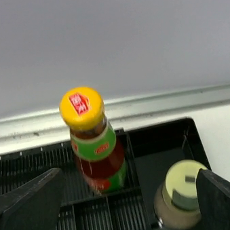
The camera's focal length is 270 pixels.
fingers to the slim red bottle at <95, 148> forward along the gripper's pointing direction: 6.1 cm
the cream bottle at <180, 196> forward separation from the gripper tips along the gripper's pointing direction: 4.2 cm
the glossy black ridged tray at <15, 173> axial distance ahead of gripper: 12.2 cm
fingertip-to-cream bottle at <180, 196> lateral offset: Right by 4.8 cm
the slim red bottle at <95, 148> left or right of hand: Left
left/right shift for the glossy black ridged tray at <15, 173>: Left by 15.7 cm
